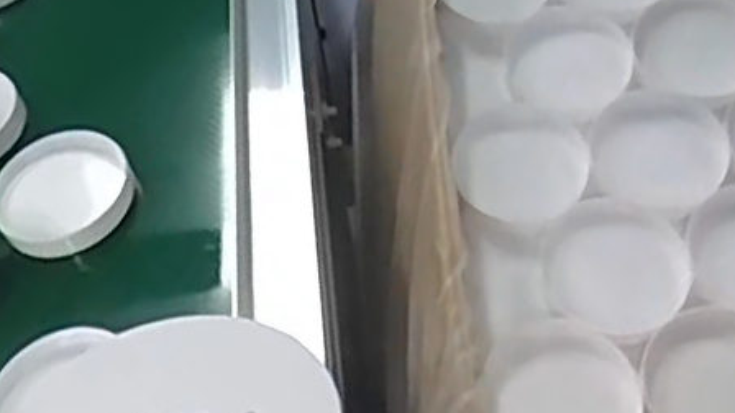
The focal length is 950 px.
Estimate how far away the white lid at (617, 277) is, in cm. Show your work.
Edges: (542, 268), (692, 268)
Actual size ≈ 8.0 cm
Apparent size = 692 − 542 = 150 px
Distance = focal length × actual size / apparent size = 950 × 8.0 / 150 = 50.7 cm
